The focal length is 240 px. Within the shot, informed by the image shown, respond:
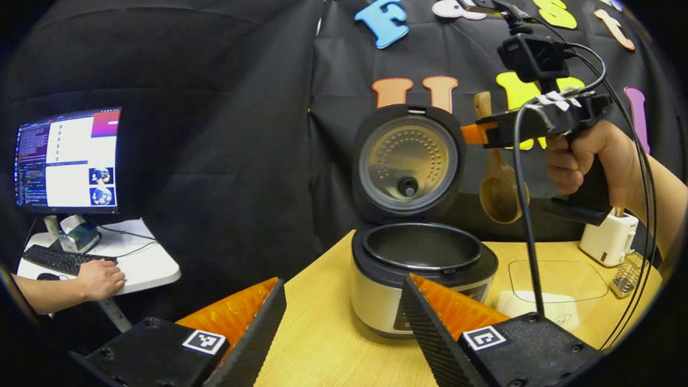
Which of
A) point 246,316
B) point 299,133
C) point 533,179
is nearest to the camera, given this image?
point 246,316

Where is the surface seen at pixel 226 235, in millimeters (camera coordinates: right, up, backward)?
(-438, -184, -798)

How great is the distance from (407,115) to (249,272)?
86.5 cm

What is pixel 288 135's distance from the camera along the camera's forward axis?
87.3 cm

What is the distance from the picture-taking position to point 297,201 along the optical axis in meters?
0.928

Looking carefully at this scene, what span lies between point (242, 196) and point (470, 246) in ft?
2.463

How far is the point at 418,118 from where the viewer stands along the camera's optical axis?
1.216ft

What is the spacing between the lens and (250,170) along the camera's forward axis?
816 millimetres

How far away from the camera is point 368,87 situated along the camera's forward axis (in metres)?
0.810

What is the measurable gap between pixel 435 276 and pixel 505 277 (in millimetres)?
335

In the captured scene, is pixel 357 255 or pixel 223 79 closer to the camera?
pixel 357 255

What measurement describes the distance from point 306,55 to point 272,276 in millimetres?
1089

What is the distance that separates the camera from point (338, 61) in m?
0.845

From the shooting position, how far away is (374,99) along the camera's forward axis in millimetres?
800

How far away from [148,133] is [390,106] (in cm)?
75.3

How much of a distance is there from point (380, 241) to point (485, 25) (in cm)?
88.3

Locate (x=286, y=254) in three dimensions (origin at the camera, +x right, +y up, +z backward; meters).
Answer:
(-0.239, -0.291, -0.940)

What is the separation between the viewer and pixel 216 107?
704 mm

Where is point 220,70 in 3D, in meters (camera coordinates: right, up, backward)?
(-0.446, 0.496, -0.661)

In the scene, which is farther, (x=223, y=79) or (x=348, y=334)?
(x=223, y=79)

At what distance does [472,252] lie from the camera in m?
0.307

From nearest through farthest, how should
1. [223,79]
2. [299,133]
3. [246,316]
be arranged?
[246,316]
[223,79]
[299,133]

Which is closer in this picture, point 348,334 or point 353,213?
point 348,334
